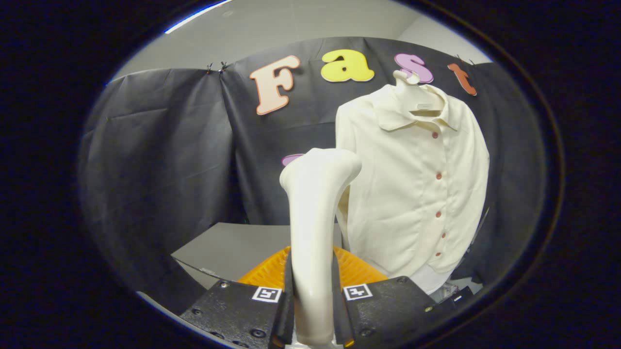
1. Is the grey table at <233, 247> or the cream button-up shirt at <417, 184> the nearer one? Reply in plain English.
The cream button-up shirt is the nearer one.
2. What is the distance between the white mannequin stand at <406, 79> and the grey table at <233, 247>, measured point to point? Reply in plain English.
Just about 0.703 metres.
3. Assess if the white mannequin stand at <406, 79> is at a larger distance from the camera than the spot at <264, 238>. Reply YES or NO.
NO
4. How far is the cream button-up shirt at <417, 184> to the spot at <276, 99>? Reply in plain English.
Around 0.640 metres, point to point.
